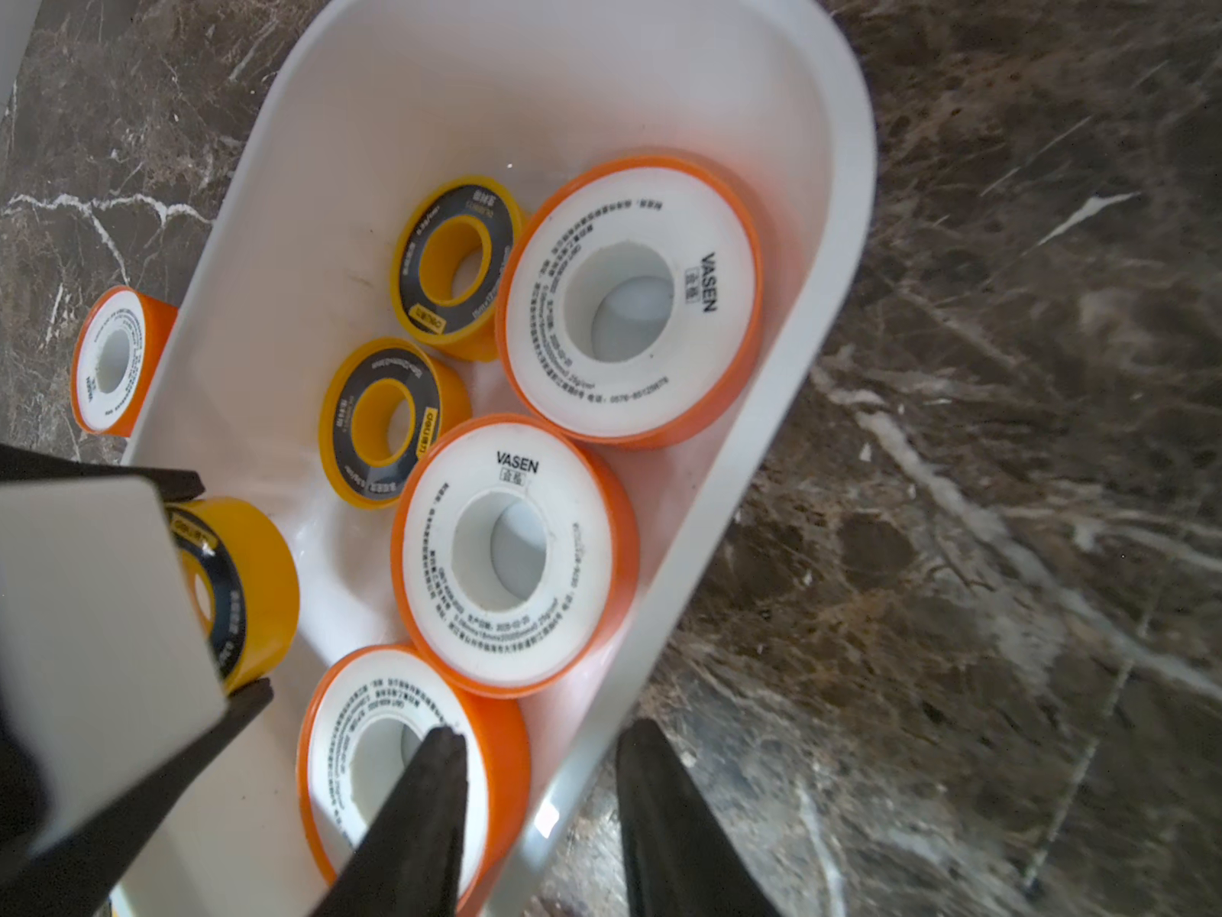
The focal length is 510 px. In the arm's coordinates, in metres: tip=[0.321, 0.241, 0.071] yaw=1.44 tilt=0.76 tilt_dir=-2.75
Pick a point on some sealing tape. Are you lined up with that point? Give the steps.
Sealing tape: at (647, 218)
Where the gripper would land if lowered vertically: (633, 678)
Error right in the picture ≈ 0.015 m
Error up in the picture ≈ 0.114 m
Picture right, in the arm's axes = (cos(yaw), sin(yaw)) = (cos(1.44), sin(1.44)) = (0.130, 0.991)
Picture up, in the arm's axes = (-sin(yaw), cos(yaw)) = (-0.991, 0.130)
Move = error right × picture right + error up × picture up = 0.015 × (0.130, 0.991) + 0.114 × (-0.991, 0.130) = (-0.111, 0.030) m
New position = tip + move = (0.321, 0.241) + (-0.111, 0.030) = (0.210, 0.271) m
Distance to move = √((-0.111)² + 0.030²) = 0.115 m
Lined up (within 0.02 m)? 0.115 ≥ 0.02, so no
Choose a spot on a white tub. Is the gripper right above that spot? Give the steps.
White tub: at (418, 93)
Where the gripper would land if lowered vertically: (633, 678)
Error right in the picture ≈ -0.052 m
Error up in the picture ≈ 0.165 m
Picture right, in the arm's axes = (cos(yaw), sin(yaw)) = (cos(1.44), sin(1.44)) = (0.130, 0.991)
Picture up, in the arm's axes = (-sin(yaw), cos(yaw)) = (-0.991, 0.130)
Move = error right × picture right + error up × picture up = -0.052 × (0.130, 0.991) + 0.165 × (-0.991, 0.130) = (-0.170, -0.030) m
New position = tip + move = (0.321, 0.241) + (-0.170, -0.030) = (0.151, 0.211) m
Distance to move = √((-0.170)² + (-0.030)²) = 0.173 m
Lined up (within 0.02 m)? 0.173 ≥ 0.02, so no
